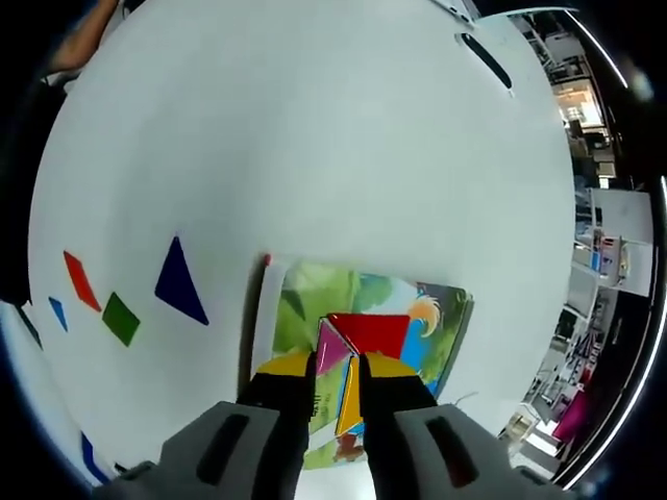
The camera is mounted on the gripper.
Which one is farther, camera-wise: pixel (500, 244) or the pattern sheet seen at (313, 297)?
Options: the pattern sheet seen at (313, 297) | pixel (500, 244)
pixel (500, 244)
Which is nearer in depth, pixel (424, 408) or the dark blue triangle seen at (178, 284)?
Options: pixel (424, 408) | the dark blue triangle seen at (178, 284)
pixel (424, 408)
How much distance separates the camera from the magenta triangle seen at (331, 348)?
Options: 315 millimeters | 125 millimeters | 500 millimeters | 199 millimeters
125 millimeters
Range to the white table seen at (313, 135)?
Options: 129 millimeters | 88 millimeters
129 millimeters
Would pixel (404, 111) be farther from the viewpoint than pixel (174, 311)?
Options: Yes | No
Yes
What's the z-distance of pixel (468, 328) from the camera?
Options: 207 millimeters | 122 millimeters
207 millimeters
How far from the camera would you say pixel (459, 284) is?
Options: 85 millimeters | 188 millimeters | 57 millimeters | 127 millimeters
188 millimeters
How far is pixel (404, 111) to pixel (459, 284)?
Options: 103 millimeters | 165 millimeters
165 millimeters
